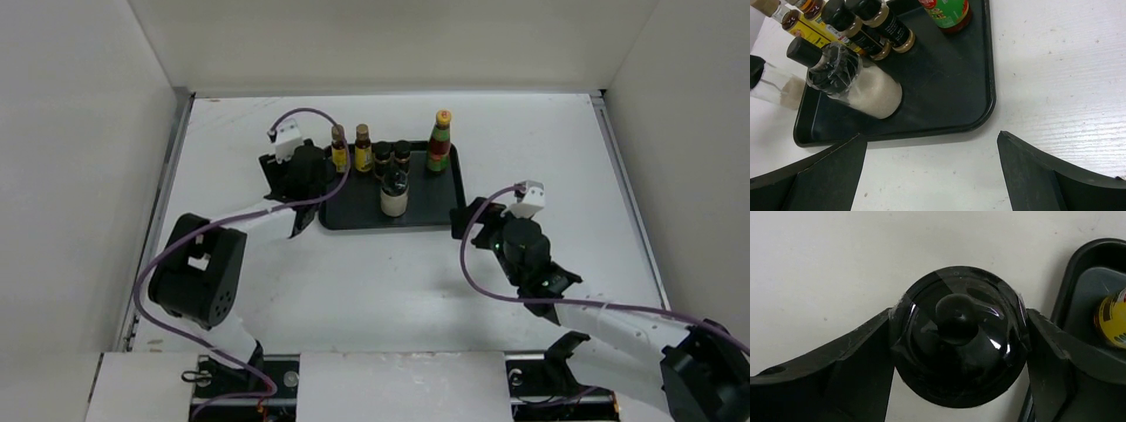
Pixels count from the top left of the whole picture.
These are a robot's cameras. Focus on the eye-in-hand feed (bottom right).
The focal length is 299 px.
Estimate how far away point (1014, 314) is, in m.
0.128
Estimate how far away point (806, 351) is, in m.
0.232
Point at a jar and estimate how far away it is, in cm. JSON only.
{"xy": [958, 317], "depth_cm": 10.2}
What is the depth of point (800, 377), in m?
0.066
